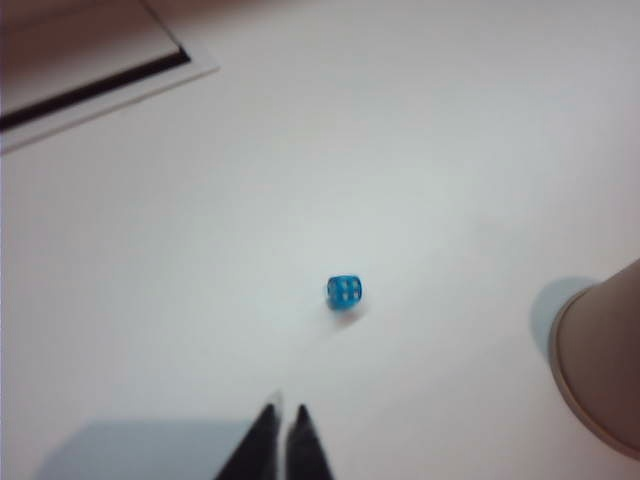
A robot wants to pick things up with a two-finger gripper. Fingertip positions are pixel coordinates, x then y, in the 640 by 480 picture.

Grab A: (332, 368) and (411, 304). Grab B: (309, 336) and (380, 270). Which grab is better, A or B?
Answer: B

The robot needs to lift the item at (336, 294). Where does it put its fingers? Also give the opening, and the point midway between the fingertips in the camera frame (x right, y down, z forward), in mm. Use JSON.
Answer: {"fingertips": [[342, 267], [345, 335]], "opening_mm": 32, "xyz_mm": [7, 26, 197]}

